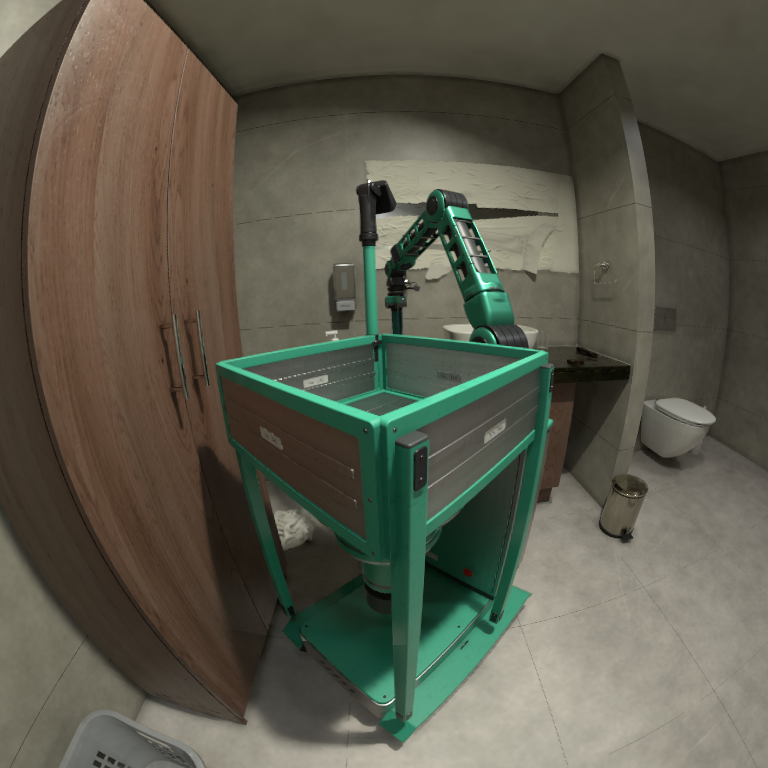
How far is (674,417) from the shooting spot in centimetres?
150.4

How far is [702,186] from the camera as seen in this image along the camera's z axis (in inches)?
55.06

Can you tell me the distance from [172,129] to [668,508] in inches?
101.62

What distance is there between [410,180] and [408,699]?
199.8 centimetres

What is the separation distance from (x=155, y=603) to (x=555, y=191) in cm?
232.8

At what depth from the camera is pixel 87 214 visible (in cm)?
31.1

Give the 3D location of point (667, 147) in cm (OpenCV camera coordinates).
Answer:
(207.6, -173.2, 134.4)

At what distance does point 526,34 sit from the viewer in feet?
2.741

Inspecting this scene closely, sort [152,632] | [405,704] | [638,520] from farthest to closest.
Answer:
[638,520] > [405,704] > [152,632]

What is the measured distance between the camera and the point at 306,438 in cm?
37.9

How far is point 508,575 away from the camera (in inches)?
27.61

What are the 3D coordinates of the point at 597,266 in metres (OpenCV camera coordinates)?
(1.144, -0.630, 1.452)

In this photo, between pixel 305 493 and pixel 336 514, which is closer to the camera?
pixel 336 514

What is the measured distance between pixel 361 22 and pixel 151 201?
138.0cm

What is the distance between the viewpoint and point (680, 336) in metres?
1.737

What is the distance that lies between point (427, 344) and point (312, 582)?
1.090 metres

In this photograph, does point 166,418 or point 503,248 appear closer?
point 166,418

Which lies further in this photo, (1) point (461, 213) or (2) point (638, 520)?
(2) point (638, 520)

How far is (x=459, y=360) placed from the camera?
2.413ft

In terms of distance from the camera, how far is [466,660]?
70.2cm

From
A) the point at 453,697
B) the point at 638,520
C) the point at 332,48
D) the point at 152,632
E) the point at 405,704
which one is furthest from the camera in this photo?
the point at 638,520

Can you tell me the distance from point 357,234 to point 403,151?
539mm

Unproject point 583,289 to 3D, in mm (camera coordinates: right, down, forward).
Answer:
(1149, -544, 1627)
